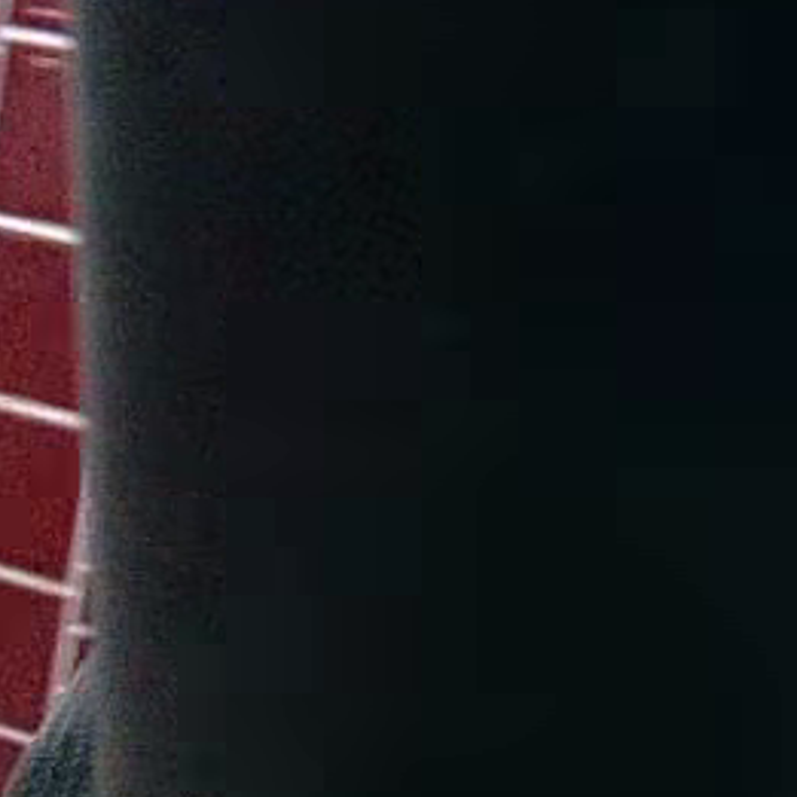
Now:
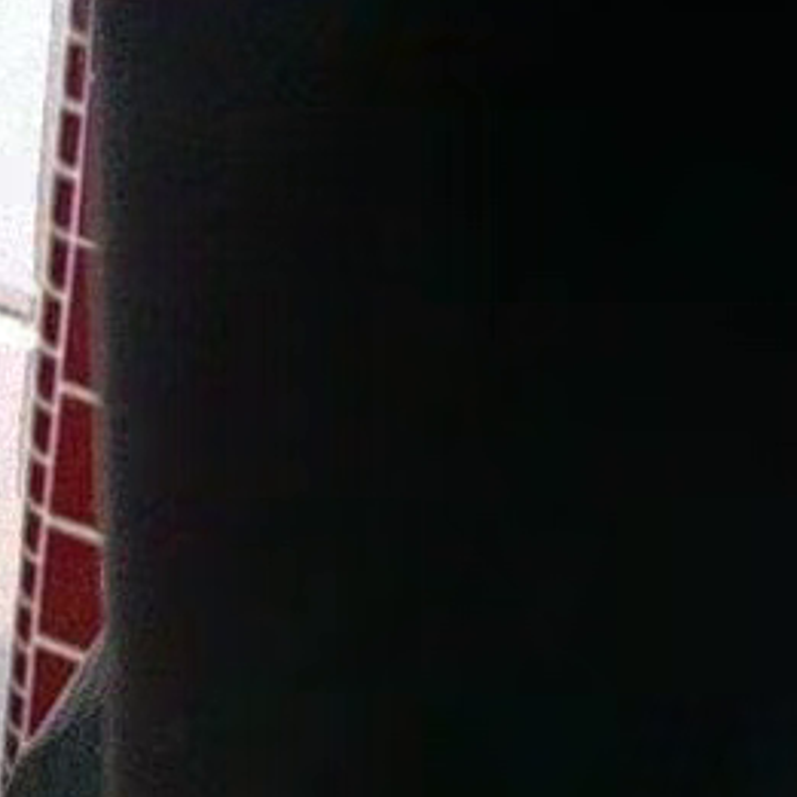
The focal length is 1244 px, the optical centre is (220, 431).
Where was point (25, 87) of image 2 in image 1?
out of view
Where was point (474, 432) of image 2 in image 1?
out of view
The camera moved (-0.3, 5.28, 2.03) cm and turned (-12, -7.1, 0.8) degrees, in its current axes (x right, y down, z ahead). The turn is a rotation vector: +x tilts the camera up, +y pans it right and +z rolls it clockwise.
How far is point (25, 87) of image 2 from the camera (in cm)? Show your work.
In image 1: out of view, so can't triangulate
Estimated depth: about 31.8 cm
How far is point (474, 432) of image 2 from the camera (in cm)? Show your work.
In image 1: out of view, so can't triangulate
Estimated depth: about 6.6 cm
